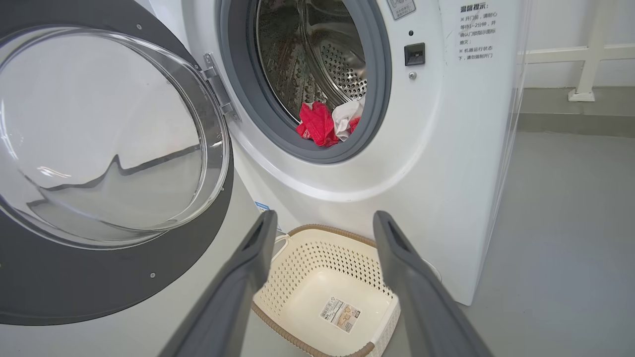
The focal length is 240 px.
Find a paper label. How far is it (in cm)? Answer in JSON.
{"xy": [340, 314], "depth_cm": 54.5}
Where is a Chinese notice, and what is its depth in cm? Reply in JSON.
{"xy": [477, 19], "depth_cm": 20.9}
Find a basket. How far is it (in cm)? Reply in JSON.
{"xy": [325, 301], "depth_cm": 58.0}
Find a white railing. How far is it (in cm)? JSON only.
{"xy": [563, 53], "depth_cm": 81.7}
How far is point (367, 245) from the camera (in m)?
0.508
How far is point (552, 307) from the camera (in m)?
0.440
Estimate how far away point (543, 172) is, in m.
0.711
